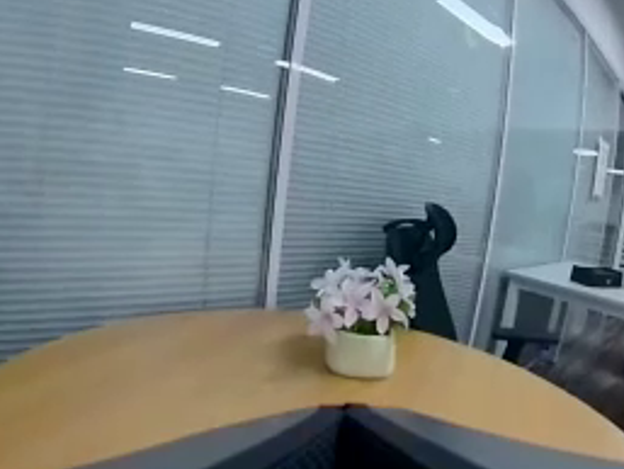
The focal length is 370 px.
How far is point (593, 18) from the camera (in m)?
2.153
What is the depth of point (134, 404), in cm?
44.1
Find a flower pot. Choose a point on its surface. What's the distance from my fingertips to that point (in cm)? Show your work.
Where the fingertips would meet: pixel (364, 404), depth ≈ 11.0 cm
Flower pot: pixel (360, 356), depth ≈ 60.4 cm
Ahead = object depth - fingertip depth = 60.4 - 11.0 = 49.4 cm
Right of the fingertips ≈ 2.8 cm
Down from the fingertips ≈ 15.1 cm
Total distance = √(ahead² + right² + down²) = √(49.4² + 2.8² + 15.1²) = 51.7 cm
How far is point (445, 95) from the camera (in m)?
1.250
